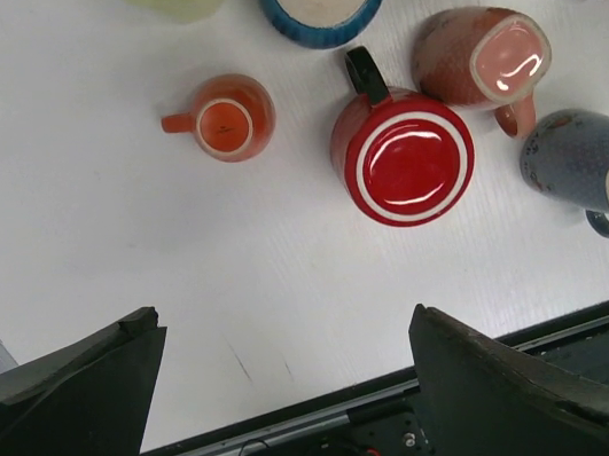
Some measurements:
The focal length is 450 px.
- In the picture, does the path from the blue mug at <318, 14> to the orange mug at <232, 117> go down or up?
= down
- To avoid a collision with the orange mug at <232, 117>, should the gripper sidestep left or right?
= right
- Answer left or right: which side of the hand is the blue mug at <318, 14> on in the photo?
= right
